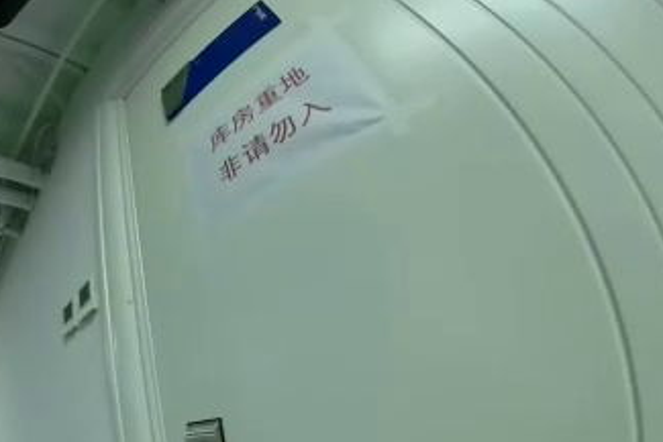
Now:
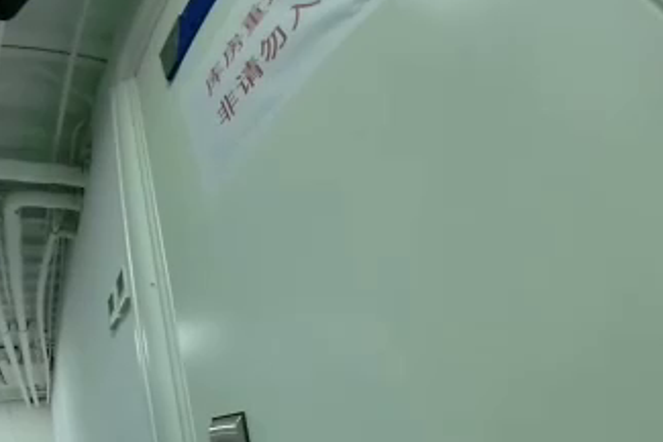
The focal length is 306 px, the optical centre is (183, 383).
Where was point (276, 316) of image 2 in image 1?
[256, 344]
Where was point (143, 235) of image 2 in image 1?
[122, 254]
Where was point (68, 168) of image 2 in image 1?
[27, 167]
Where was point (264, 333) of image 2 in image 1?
[244, 356]
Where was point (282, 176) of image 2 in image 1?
[274, 240]
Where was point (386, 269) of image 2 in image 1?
[345, 323]
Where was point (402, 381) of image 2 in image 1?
[351, 396]
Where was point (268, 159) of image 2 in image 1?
[263, 223]
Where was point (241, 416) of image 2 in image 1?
[218, 422]
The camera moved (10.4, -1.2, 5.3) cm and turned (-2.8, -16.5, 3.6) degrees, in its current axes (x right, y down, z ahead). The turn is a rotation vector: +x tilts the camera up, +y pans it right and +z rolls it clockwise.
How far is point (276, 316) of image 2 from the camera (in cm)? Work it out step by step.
Same point in image 1: (256, 344)
Lens distortion: small
Without the rotation = (256, 344) rotated by (2.8, 16.5, -3.6) degrees = (357, 315)
Shift in x = 357 - 276 = 81 px
Pixels from centre = 357 - 183 = 174 px
Depth = (focal length * move right - pixels from centre * move ahead) / shift = (306 * 10.4 - 174 * 5.3) / 81 = (3182.4 - 922.2) / 81 = 2260.2 / 81 = 27.9 cm
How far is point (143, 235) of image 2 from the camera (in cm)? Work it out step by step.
Same point in image 1: (122, 254)
Lens distortion: too large to triangulate
Depth by eye ~ 53.7 cm
